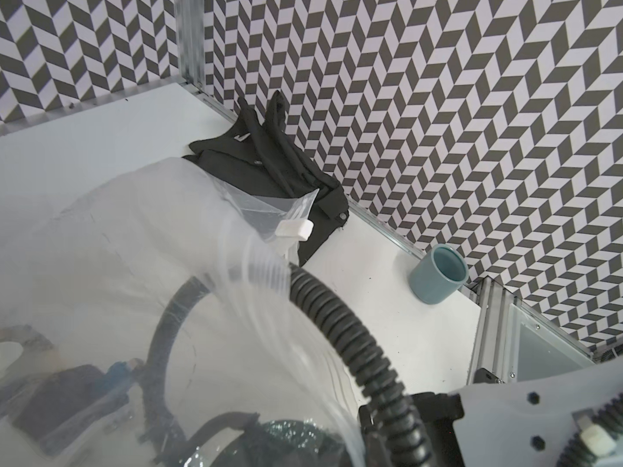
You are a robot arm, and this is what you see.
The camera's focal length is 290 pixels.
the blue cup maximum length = 10 cm
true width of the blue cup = 7 cm
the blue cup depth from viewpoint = 46 cm
